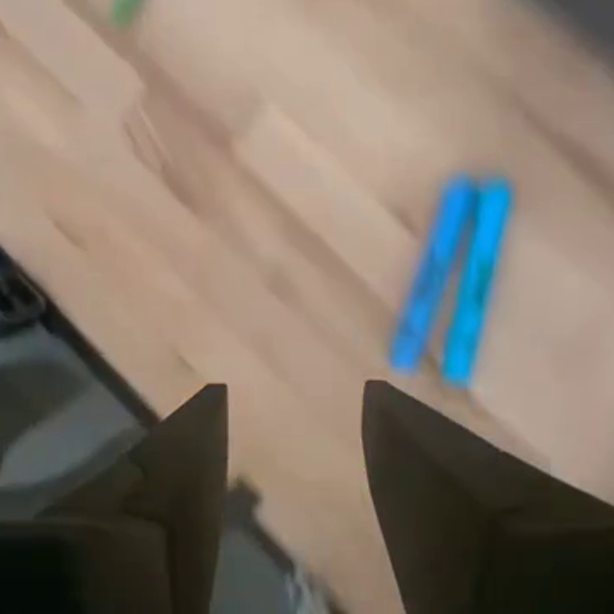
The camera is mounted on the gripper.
my fingertips and the light blue marker near (495,195), less than 20 centimeters apart? nope
